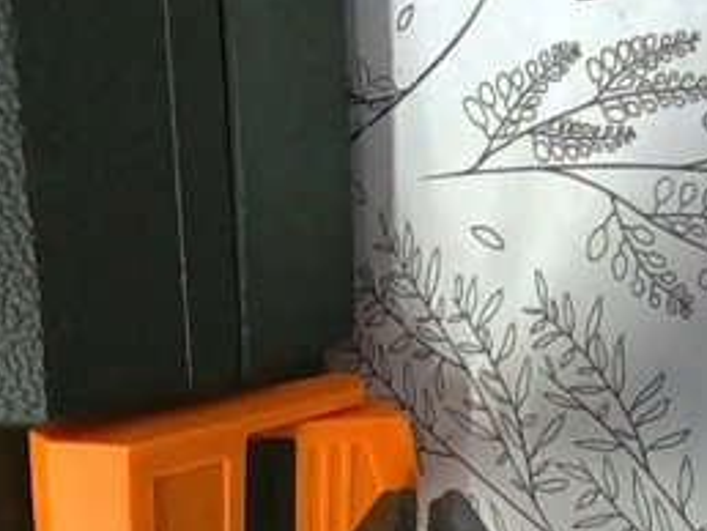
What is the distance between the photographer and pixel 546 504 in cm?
15.3

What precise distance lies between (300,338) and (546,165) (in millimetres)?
41

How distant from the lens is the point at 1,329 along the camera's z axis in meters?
0.12

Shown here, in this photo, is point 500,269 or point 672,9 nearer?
point 672,9

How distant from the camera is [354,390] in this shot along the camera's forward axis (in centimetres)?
14.9

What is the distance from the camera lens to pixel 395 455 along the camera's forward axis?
145mm

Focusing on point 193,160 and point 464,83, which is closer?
point 193,160

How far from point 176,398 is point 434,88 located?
5.8 centimetres

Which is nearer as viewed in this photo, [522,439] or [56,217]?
[56,217]

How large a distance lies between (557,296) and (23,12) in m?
0.08

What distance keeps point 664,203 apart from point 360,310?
5.4 cm

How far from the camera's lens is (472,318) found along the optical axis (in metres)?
0.16

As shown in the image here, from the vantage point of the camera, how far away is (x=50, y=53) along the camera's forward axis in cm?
11.8

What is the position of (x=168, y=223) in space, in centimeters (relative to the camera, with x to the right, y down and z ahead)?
(-2.2, -0.5, 13.0)

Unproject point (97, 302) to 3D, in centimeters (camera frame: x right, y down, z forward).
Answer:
(-2.9, 0.4, 12.4)

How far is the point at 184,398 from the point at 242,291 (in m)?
0.02

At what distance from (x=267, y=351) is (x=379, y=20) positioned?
52mm

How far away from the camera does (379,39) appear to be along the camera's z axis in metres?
0.16

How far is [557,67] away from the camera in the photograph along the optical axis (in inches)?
5.65

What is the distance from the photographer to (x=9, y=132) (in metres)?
0.12

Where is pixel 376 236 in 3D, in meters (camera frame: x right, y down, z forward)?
(0.004, -0.004, 0.167)
